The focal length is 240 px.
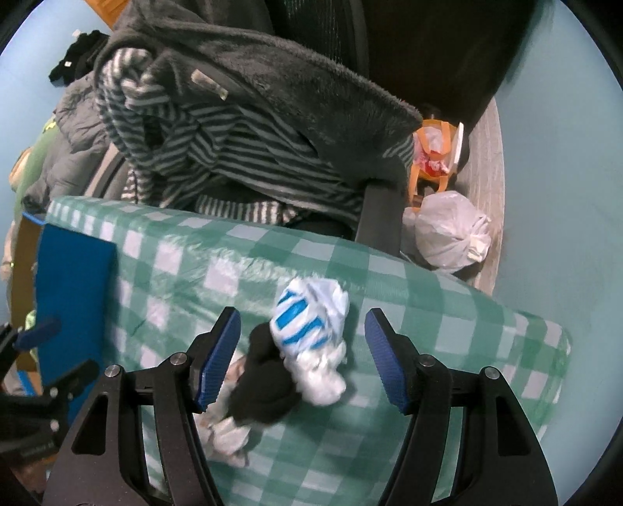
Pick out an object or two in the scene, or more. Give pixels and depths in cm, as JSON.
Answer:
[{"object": "white plastic bag", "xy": [452, 234], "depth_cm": 47.9}, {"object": "orange bag", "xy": [432, 156], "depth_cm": 55.0}, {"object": "dark fleece", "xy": [296, 86], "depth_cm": 19.1}, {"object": "black sock", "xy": [265, 385], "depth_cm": 14.9}]

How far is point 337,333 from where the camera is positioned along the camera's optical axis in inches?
5.97

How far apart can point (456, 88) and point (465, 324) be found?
0.774m

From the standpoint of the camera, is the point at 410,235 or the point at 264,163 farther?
the point at 410,235

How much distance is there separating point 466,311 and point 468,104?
0.805m

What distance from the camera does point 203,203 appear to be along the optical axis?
0.478 metres

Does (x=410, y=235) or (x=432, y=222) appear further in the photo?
(x=410, y=235)

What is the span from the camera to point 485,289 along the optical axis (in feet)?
1.413

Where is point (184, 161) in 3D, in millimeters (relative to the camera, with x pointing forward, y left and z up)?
(389, 218, 168)

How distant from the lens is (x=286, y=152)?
325mm

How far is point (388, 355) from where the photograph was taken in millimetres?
84

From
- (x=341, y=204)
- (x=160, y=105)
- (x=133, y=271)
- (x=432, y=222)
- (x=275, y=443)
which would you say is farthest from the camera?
(x=432, y=222)

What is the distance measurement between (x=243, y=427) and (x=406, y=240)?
56.9cm

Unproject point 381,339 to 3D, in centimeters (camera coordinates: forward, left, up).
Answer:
(9.4, -3.4, -3.7)

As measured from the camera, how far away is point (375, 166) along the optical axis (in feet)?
0.868

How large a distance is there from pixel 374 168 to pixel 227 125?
0.226 meters

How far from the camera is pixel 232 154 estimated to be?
371 mm

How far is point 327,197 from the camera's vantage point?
0.400 metres
